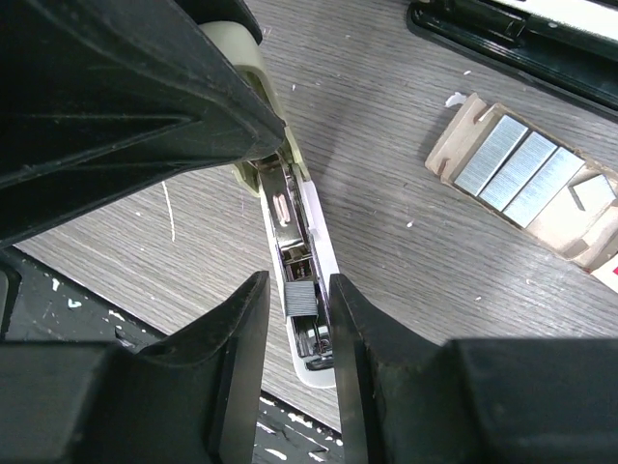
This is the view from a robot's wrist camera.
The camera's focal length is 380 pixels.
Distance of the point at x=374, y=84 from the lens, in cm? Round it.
Roughly 19 centimeters from the viewpoint.
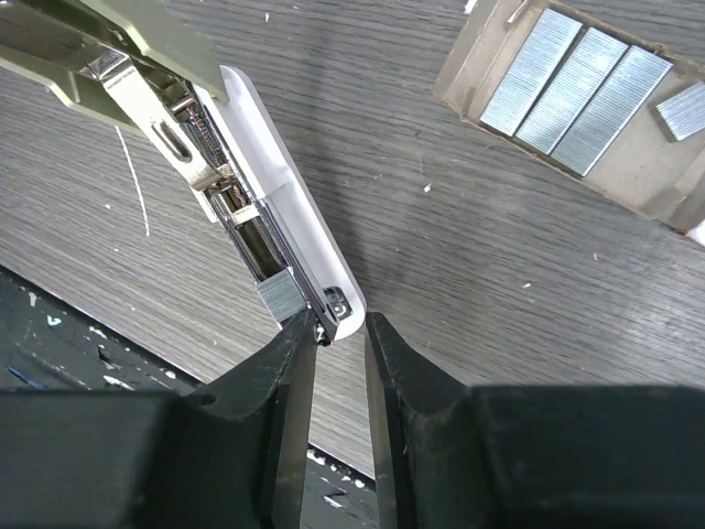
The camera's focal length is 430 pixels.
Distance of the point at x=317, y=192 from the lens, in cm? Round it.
Roughly 18 centimeters from the viewpoint.
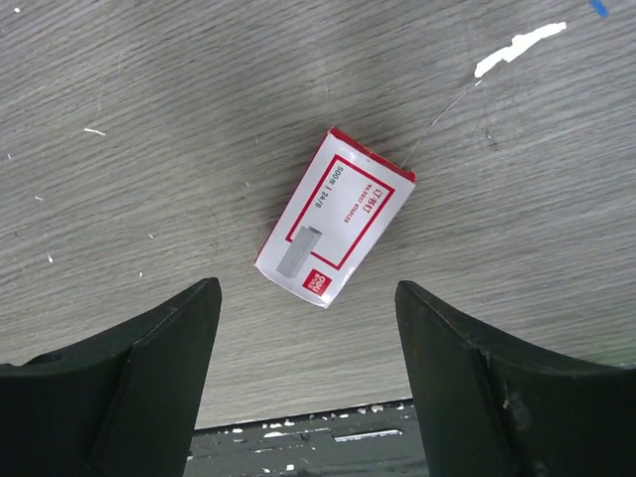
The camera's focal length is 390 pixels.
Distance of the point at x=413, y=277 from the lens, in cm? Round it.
Roughly 18 centimeters from the viewpoint.
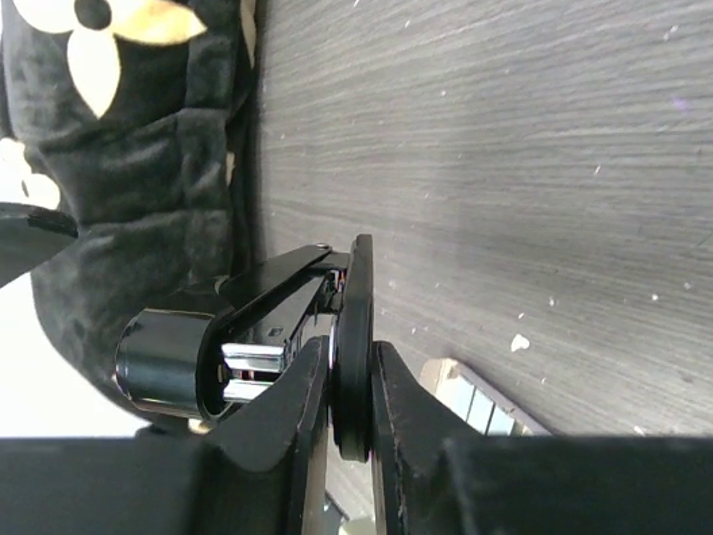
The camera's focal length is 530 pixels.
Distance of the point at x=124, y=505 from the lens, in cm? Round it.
Roughly 3 centimeters from the viewpoint.
